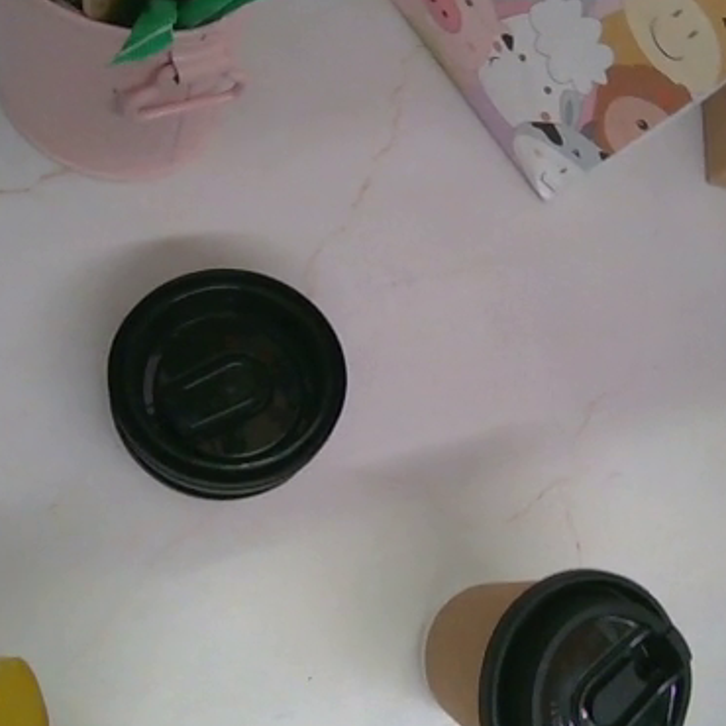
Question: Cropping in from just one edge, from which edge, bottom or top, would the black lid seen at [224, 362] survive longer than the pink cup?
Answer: top

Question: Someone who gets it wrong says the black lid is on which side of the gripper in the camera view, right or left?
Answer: right

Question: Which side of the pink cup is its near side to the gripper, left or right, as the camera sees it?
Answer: right

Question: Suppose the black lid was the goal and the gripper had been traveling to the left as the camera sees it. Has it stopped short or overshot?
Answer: stopped short

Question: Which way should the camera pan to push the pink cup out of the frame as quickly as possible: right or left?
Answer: right

